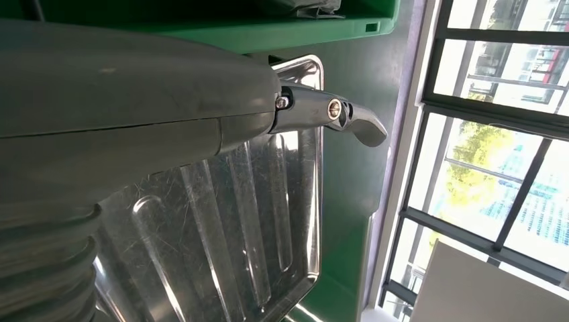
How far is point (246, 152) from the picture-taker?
0.280 metres
